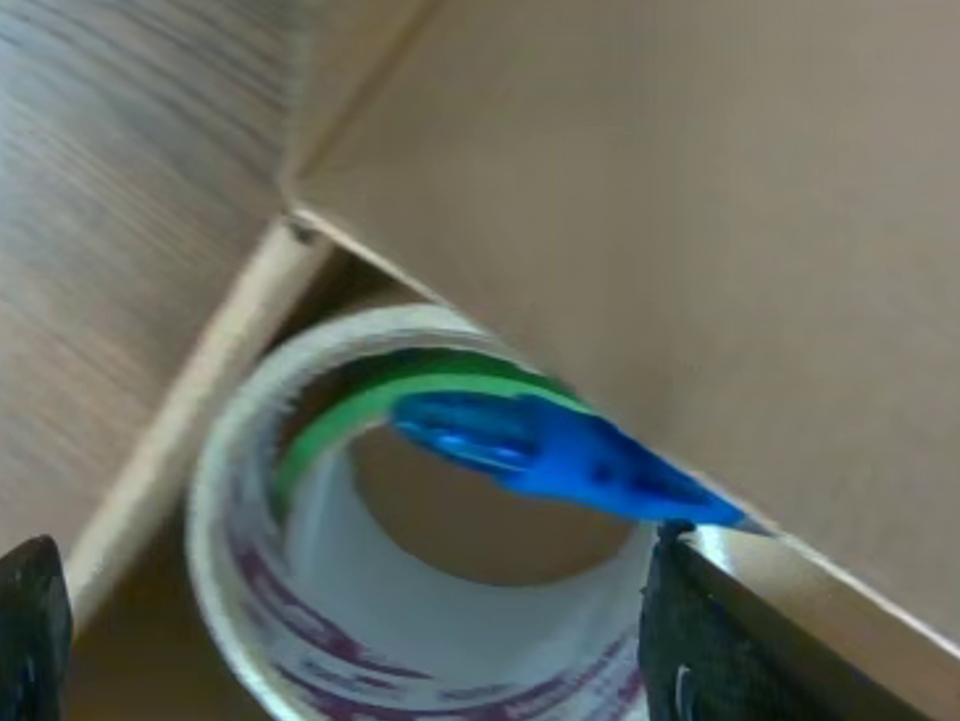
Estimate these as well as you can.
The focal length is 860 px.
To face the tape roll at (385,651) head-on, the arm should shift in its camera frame down.
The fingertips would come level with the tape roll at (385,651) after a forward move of 2.2 in.
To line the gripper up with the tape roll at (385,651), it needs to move 0.2 in to the right.
